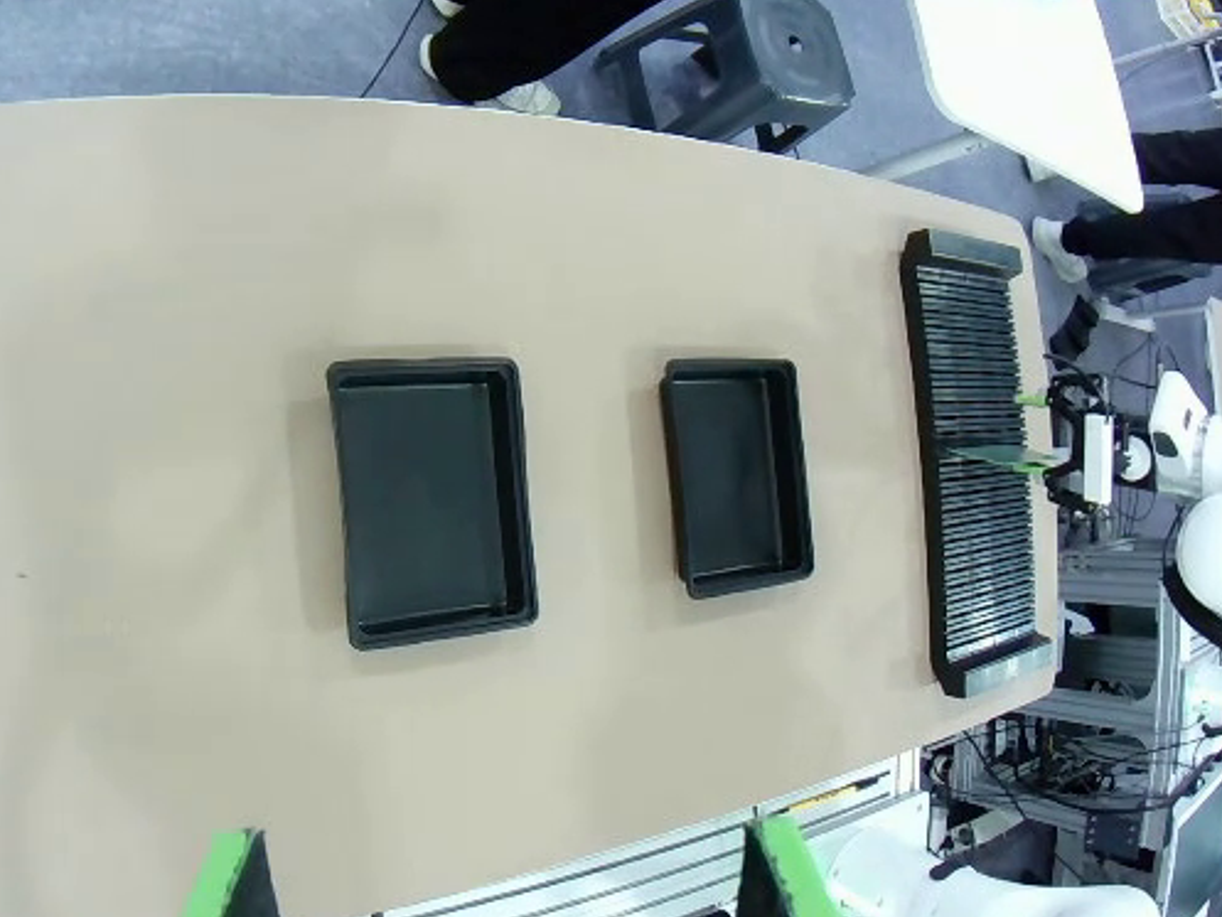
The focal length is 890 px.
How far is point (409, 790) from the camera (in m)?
0.629
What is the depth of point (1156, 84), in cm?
287.1
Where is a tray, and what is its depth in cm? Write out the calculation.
Position in the image: (438, 547)
Edges: (422, 363), (444, 637)
Apparent size = sqrt((444 - 422)^2 + (637 - 363)^2) = 275 px
Actual size: about 18.8 cm
Depth = focal length * actual size / apparent size = 890 * 18.8 / 275 = 60.8 cm
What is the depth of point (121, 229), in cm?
52.1
